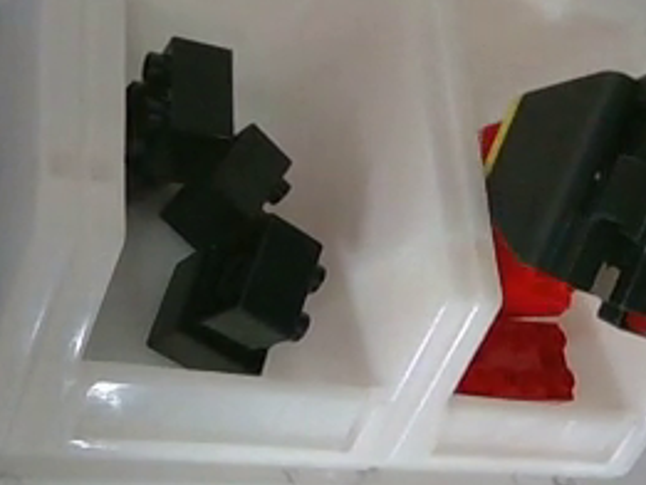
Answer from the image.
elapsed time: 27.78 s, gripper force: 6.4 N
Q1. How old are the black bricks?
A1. Can't tell from the photo.

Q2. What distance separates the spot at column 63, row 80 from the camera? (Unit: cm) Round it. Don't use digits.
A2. Twenty-two centimetres.

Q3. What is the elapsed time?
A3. 27.78 s

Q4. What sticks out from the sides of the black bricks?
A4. Small round studs.

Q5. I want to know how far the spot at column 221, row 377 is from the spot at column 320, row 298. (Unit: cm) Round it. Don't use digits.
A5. Six centimetres.

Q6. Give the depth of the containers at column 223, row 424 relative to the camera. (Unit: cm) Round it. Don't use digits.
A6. Twenty-seven centimetres.

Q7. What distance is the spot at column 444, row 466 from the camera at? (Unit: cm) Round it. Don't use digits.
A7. Thirty-two centimetres.

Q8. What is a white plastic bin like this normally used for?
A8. It is normally used for holding and sorting small items.

